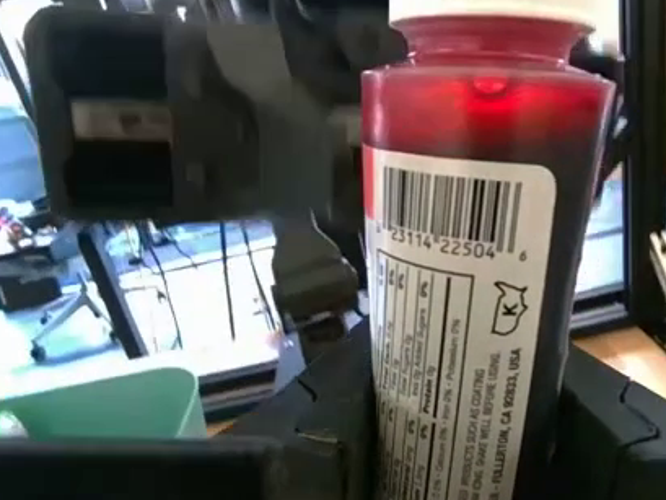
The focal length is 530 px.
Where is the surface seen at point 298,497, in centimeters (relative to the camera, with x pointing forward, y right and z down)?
(4.6, -0.3, 2.1)

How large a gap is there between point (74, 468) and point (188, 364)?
0.692 meters

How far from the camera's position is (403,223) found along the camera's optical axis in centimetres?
6.7

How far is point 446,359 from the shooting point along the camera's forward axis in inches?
2.68

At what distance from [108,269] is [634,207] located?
2023 mm

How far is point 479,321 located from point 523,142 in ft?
0.075

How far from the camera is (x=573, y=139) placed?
0.193 feet

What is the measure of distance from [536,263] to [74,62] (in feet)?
0.448

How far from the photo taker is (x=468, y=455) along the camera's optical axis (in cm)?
7.1

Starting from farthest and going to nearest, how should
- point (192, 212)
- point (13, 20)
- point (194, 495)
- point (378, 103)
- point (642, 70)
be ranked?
1. point (13, 20)
2. point (642, 70)
3. point (192, 212)
4. point (378, 103)
5. point (194, 495)

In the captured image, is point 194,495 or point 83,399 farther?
point 83,399

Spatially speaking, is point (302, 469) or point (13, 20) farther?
point (13, 20)

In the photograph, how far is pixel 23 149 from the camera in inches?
112.76

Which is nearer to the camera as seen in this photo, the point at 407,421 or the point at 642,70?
the point at 407,421

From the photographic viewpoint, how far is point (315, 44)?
17.7cm

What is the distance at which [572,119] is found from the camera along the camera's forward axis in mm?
58

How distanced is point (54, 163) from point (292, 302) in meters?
0.390

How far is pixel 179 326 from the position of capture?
8.000ft

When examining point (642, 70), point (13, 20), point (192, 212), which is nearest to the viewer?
point (192, 212)

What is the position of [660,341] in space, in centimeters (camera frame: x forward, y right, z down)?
(53.0, 35.2, 9.9)

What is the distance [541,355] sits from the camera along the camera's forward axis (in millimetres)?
67

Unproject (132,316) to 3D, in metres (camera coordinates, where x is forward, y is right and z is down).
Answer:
(2.367, -0.846, 0.285)
